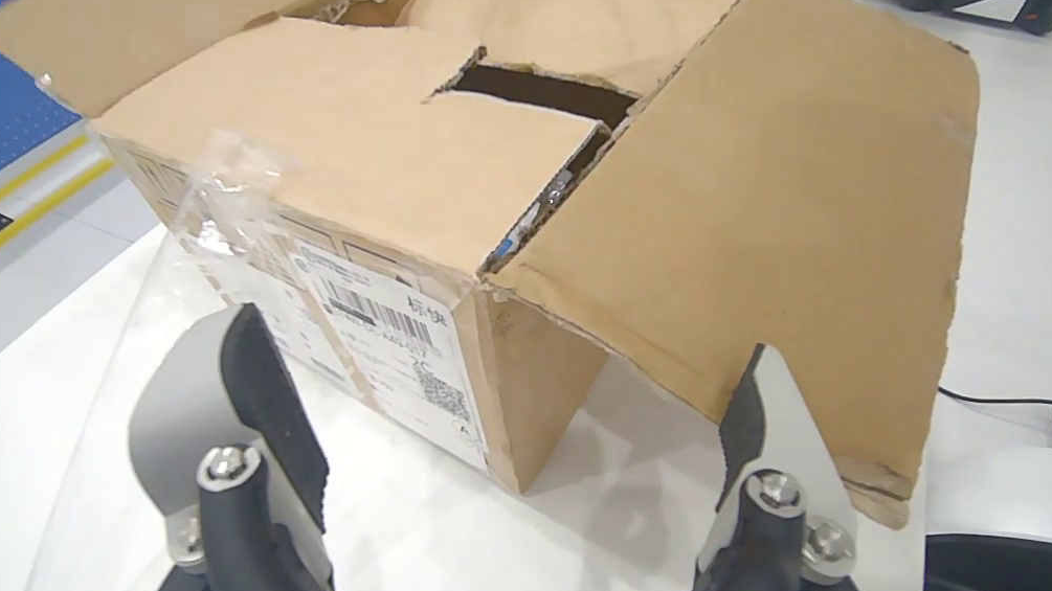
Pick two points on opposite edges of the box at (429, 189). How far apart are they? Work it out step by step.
Real span ≈ 35.6 cm
Edge pixels: (96, 130), (955, 283)
Apparent span = sqrt((955 - 96)^2 + (283 - 130)^2) = 873 px
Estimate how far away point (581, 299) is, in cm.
13.7
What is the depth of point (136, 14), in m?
0.27
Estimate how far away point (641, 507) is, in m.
0.25
